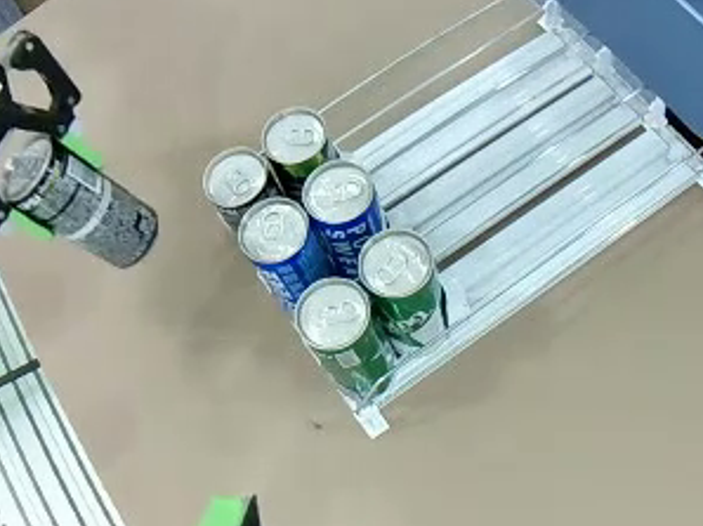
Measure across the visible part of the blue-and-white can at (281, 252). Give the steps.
Real size ≈ 4.5 cm
Opposite edges: (258, 267), (312, 232)
Size in the image = √((312 - 258)² + (267 - 232)²) = 64 px
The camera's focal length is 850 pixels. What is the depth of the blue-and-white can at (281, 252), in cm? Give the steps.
Distance = focal length × real size / size in the image = 850 × 4.5 / 64 = 59.8 cm
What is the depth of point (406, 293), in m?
0.565
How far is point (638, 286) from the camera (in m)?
0.704
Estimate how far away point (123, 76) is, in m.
0.830
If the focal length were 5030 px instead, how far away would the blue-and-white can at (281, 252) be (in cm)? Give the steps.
Distance = focal length × real size / size in the image = 5030 × 4.5 / 64 = 353.7 cm
